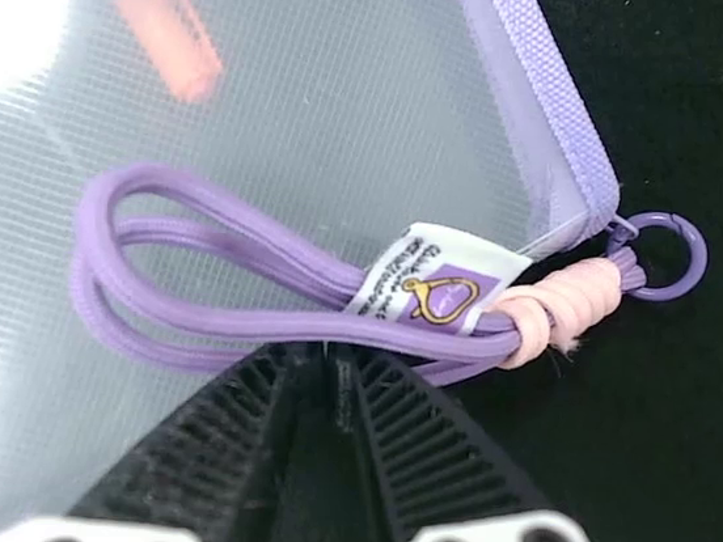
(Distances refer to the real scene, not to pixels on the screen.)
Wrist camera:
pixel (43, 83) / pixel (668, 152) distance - 18.7 cm
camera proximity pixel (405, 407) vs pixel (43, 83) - pixel (405, 407)
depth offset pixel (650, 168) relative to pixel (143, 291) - 7.6 cm
